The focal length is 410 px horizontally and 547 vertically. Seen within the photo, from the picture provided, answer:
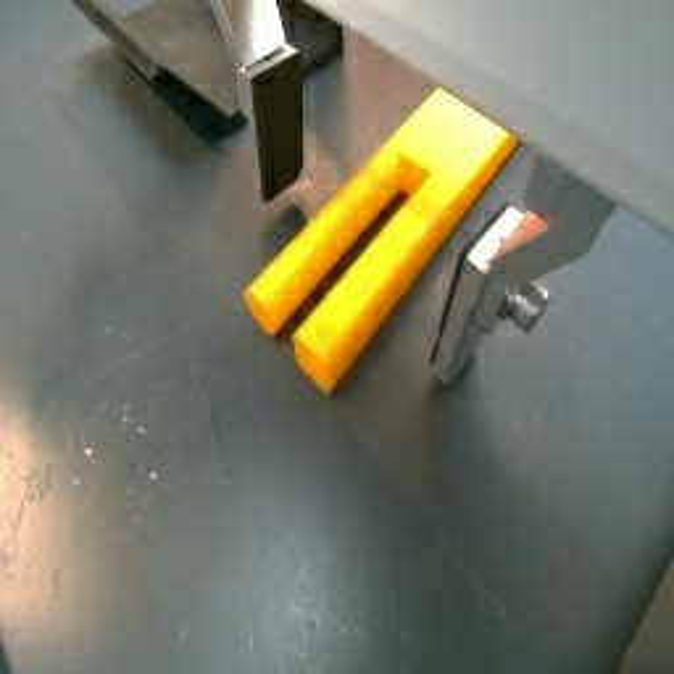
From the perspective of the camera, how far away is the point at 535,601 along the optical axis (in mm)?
105

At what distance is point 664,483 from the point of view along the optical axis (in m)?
0.12

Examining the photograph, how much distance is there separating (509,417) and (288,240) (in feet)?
0.32

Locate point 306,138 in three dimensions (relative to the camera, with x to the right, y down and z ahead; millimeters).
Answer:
(-11, -73, 198)

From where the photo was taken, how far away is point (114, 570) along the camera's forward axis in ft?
0.38

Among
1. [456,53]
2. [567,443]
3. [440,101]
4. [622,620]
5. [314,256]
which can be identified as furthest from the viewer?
[440,101]

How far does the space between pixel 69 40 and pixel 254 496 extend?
26.6 cm

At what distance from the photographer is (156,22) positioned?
0.811ft

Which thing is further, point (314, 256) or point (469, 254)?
point (314, 256)

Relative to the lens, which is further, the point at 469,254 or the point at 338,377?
the point at 338,377

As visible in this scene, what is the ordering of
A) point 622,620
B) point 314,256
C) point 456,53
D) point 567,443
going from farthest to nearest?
point 314,256 > point 567,443 > point 622,620 > point 456,53

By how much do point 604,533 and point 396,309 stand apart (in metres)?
0.08

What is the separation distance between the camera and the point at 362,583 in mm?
110

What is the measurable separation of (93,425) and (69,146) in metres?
0.13

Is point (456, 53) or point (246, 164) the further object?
point (246, 164)

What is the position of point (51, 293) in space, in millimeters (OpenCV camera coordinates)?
(-112, -14, 165)

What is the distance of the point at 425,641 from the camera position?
0.10 metres

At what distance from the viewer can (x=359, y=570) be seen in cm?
11.2

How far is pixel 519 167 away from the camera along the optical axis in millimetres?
179

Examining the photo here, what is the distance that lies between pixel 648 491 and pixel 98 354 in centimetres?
18.0

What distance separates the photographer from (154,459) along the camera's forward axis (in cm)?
13.0

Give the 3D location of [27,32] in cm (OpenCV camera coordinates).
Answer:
(-19.8, -15.1, 26.9)
